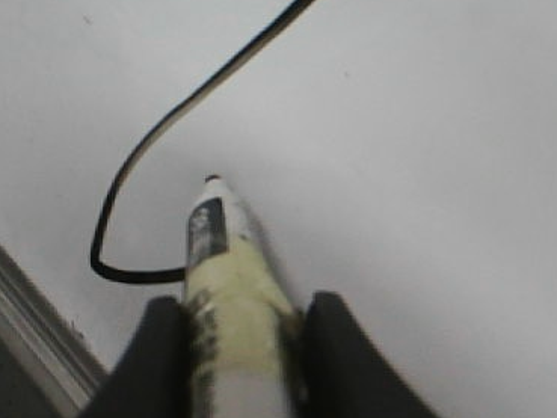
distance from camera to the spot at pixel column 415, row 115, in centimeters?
The camera is 16 cm from the spot at pixel column 415, row 115.
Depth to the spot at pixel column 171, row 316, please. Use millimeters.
The camera is 107 mm from the spot at pixel column 171, row 316.
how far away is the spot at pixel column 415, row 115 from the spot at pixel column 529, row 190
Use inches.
The distance is about 1 in.
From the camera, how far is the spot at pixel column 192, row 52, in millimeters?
Around 182 mm.
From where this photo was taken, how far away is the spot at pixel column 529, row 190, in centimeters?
About 16 cm.
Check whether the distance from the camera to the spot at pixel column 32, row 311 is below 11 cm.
no
